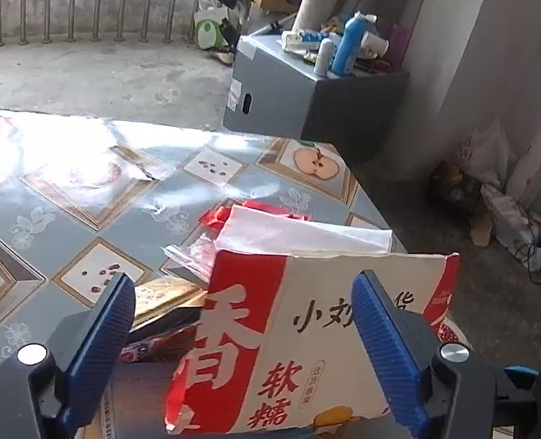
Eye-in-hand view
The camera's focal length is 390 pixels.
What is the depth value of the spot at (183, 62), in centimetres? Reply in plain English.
Roughly 189.4 cm from the viewpoint.
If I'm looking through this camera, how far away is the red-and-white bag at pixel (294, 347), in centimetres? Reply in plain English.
It's roughly 17.6 cm from the lens.
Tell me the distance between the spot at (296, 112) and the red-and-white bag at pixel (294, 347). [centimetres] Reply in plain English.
approx 98.6 cm
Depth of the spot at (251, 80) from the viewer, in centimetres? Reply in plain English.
About 117.9 cm.
